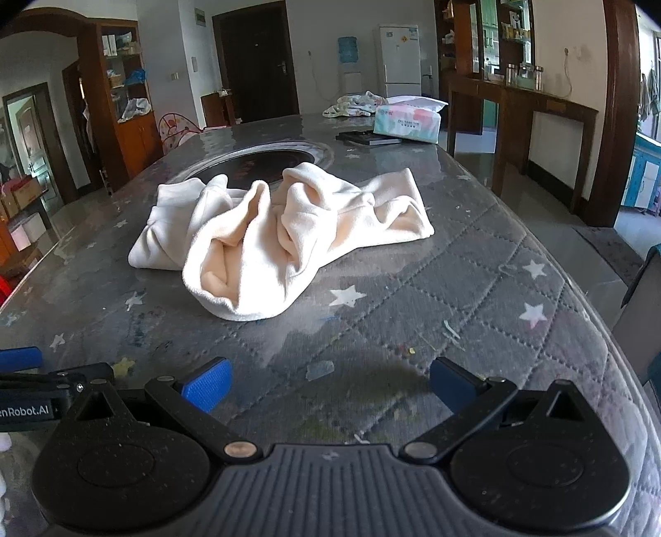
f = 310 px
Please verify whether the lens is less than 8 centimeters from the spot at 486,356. no
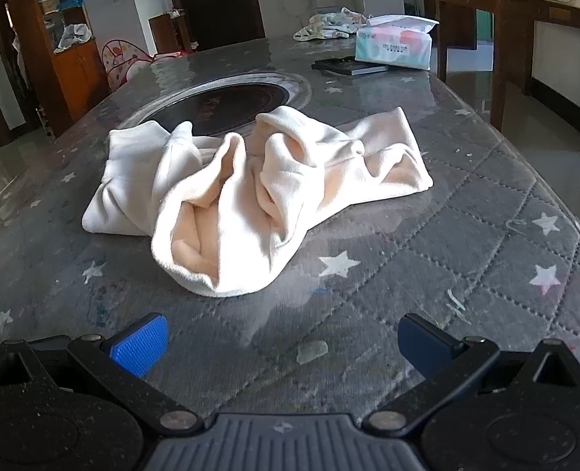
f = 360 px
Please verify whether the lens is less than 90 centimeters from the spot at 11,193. yes
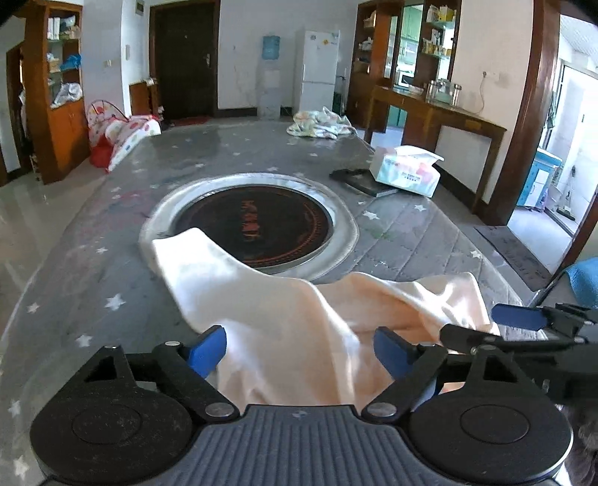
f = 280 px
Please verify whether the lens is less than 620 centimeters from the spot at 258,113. yes
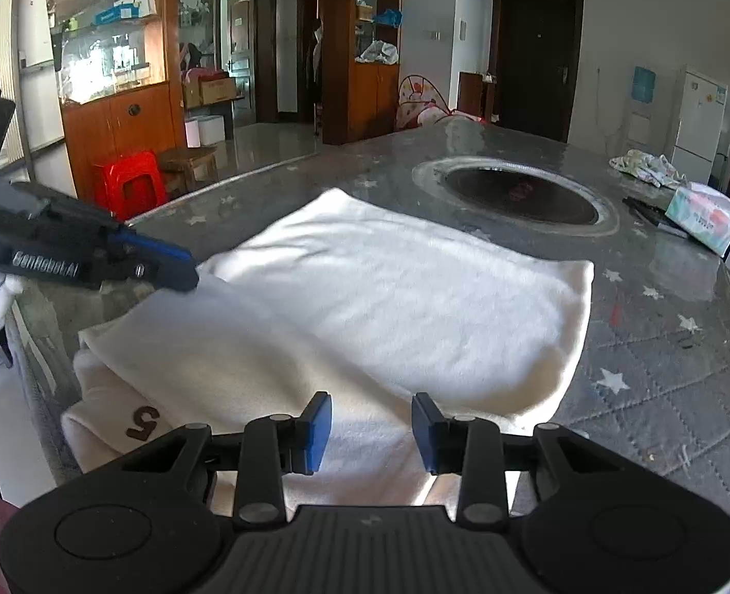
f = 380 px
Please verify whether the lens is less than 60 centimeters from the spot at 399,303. yes
